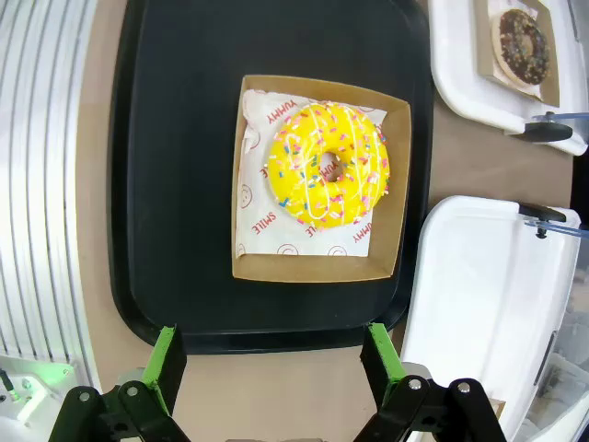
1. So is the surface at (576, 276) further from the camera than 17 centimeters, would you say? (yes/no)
yes
